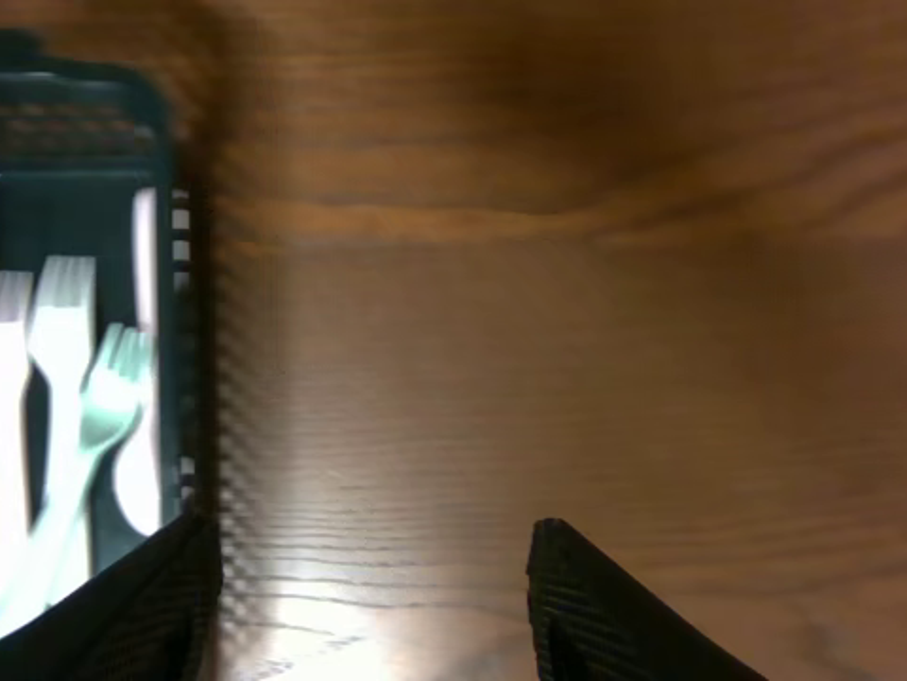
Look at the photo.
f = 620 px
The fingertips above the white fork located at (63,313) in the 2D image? no
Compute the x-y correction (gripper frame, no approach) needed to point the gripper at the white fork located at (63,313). 13.6 centimeters left, 3.1 centimeters down
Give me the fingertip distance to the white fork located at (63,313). around 22.5 centimeters
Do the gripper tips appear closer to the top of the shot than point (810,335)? no
